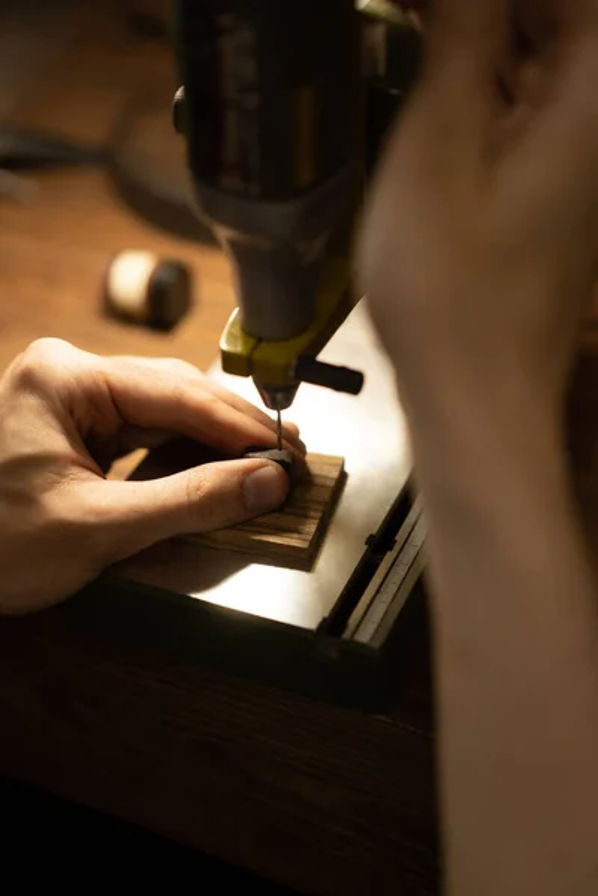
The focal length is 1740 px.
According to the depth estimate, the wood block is 60.0 centimetres from the camera.
